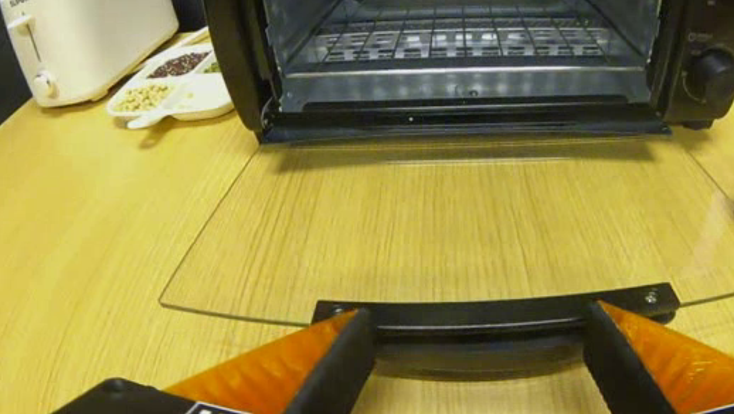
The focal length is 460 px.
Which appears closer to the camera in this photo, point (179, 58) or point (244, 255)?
point (244, 255)

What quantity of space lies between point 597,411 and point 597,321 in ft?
0.178

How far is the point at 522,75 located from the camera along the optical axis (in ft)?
0.862

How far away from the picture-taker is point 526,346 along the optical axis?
0.497ft

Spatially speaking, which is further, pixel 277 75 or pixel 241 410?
pixel 277 75

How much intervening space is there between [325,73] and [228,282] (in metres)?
0.160

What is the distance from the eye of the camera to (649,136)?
252mm

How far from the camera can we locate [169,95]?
0.357 meters

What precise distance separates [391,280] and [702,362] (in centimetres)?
14.6

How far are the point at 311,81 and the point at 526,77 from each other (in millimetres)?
140

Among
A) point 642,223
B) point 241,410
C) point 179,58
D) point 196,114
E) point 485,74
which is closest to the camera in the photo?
point 241,410

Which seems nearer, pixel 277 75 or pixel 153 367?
pixel 153 367

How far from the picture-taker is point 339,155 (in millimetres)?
294

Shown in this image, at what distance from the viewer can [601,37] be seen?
272 mm

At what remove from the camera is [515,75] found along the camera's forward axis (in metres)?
0.264

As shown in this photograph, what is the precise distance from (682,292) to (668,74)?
0.477 feet

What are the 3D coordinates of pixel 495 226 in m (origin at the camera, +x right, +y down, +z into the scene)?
(0.066, 0.012, 0.230)

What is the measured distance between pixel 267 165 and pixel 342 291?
124 millimetres

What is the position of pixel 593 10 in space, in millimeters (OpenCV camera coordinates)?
(183, -183, 306)

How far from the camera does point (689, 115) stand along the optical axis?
224 millimetres

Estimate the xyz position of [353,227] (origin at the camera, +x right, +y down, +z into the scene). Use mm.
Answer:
(-8, 13, 246)

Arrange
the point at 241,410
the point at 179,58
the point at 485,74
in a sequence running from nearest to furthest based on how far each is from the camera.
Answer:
the point at 241,410
the point at 485,74
the point at 179,58

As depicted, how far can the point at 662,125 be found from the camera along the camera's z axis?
236mm
